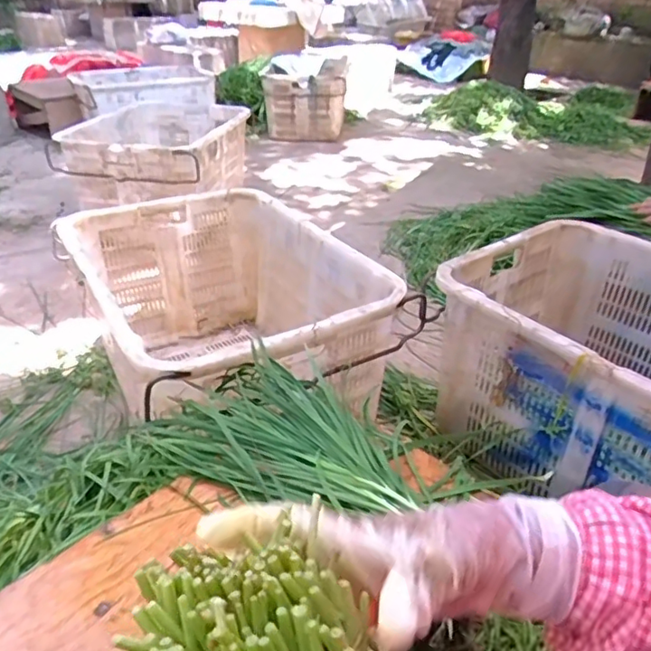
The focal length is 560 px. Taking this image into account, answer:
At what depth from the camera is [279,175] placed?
2247 millimetres

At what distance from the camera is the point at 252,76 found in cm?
260.9

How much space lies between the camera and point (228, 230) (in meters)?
1.328

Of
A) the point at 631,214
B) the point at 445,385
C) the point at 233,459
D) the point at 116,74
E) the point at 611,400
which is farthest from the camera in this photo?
the point at 116,74

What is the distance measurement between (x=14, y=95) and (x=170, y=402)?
2322 mm

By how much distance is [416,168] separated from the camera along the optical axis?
2.330 meters

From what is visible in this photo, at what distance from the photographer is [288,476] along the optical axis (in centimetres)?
61.3

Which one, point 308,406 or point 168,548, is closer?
point 168,548

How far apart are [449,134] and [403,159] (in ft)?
1.162

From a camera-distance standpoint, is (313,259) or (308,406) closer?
(308,406)

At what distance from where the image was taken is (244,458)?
2.091 ft

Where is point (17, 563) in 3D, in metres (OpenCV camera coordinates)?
(-0.333, 0.258, 0.611)

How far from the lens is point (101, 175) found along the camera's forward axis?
5.256 feet

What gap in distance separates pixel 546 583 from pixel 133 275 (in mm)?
1152

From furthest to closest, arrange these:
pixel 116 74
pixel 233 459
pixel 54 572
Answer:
pixel 116 74 > pixel 233 459 > pixel 54 572

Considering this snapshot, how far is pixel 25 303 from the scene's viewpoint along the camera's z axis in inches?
58.01

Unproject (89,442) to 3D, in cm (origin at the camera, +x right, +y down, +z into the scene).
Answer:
(-44.5, 22.0, 106.1)

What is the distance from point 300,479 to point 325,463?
0.032 meters

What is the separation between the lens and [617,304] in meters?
1.120

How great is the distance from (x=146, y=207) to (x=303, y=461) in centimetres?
81.1

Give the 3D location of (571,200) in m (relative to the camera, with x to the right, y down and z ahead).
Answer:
(0.562, -0.286, 1.287)

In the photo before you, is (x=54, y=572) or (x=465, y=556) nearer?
(x=465, y=556)

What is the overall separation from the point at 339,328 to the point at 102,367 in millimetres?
639
